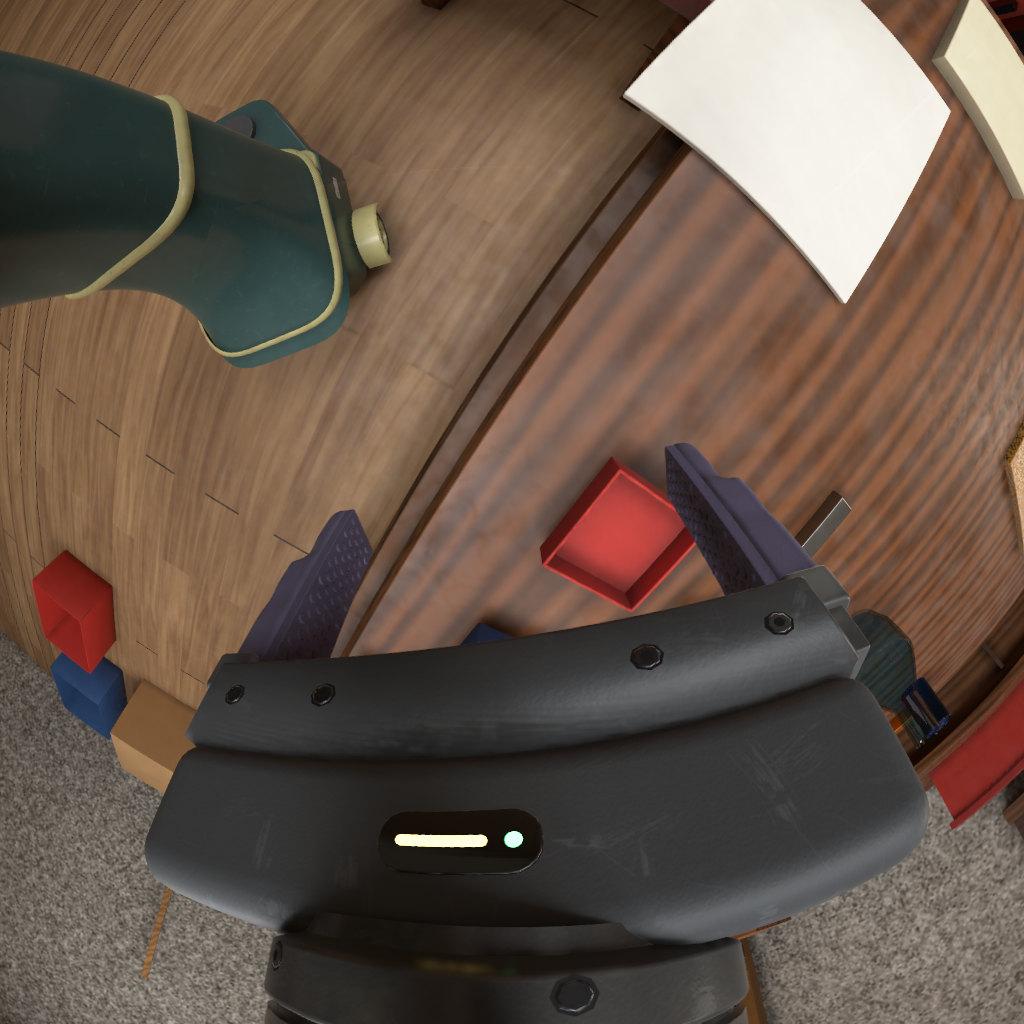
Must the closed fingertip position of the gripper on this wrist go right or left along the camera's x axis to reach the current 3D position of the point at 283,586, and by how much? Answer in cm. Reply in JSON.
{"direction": "left", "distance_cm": 6.7}

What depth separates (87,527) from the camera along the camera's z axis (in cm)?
123.5

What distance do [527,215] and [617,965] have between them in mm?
1135

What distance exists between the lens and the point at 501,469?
35.1cm

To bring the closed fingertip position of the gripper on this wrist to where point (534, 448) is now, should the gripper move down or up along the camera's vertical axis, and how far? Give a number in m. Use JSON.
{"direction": "up", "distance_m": 0.046}

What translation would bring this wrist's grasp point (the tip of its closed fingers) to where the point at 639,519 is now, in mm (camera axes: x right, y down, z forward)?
(108, 10, 208)

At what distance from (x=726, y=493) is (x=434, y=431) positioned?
1080 millimetres

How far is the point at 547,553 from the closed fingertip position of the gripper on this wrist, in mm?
205

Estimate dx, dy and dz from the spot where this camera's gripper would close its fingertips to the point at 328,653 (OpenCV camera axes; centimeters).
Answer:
(-5.3, 4.5, -3.6)

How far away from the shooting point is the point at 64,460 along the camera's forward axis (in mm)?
1092

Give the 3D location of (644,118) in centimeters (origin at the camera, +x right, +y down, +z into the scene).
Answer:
(32.8, -97.3, 74.6)

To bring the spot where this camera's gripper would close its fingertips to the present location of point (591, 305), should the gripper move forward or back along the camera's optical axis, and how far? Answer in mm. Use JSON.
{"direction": "forward", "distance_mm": 139}

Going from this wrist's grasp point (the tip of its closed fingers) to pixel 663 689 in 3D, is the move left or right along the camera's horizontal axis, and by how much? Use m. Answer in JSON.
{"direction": "right", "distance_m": 0.021}

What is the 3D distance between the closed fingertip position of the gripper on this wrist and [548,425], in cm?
19.5

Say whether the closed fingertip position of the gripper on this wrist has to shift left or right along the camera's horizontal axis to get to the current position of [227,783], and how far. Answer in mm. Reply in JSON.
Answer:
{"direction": "left", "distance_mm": 42}

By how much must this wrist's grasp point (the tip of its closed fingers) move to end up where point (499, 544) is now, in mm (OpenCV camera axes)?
(-10, 32, 231)

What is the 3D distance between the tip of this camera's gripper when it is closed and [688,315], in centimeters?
24.4

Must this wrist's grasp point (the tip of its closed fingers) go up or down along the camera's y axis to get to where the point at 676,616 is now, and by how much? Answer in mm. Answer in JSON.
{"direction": "down", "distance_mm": 19}

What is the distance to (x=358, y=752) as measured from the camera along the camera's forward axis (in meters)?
0.053

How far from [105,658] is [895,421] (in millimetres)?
3096
